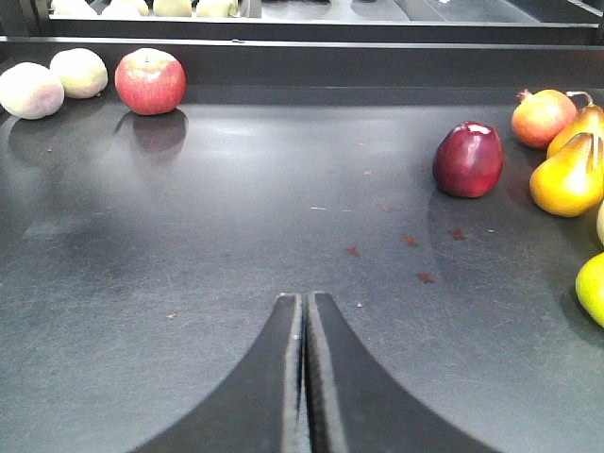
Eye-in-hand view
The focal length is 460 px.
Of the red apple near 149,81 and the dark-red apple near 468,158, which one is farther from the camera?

Farther: the red apple

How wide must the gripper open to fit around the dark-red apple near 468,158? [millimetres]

Probably around 75 mm.

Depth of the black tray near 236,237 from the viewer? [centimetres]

49.2 cm.

